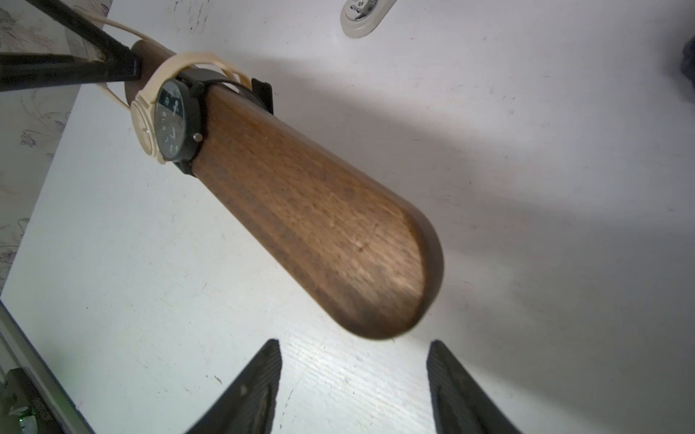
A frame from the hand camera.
Seen from the camera, of pixel [260, 16] and pixel [448, 138] the further one is pixel [260, 16].
The distance of pixel [188, 120] from pixel [290, 270] is about 9.3 cm.
The distance between the lens and pixel [290, 270] is 9.8 cm.
The picture puts pixel [167, 80] at a depth of 13.3 cm.
Between pixel [602, 128] and pixel [156, 228], the nearer to the camera turns out to be pixel [602, 128].
From the look of it, pixel [188, 120] is 12.5 cm from the camera.
